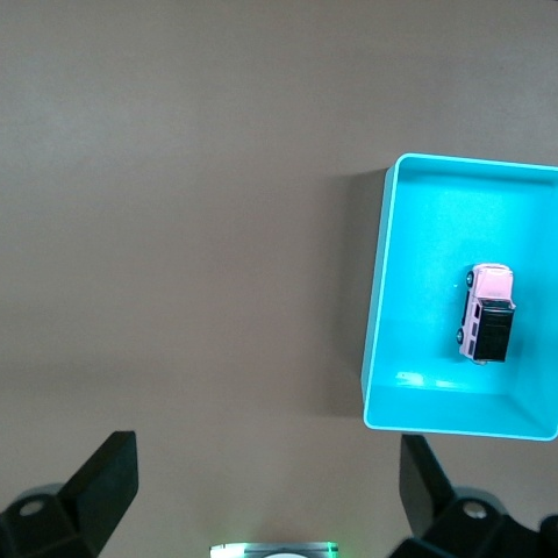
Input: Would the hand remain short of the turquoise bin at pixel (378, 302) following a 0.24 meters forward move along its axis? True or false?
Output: True.
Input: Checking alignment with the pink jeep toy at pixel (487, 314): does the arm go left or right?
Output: The answer is right.
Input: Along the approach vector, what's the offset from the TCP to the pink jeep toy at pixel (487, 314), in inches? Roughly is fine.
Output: 15 inches in the pointing direction.
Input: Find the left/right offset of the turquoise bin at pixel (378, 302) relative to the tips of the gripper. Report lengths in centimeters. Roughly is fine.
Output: 10 centimeters right, approximately.
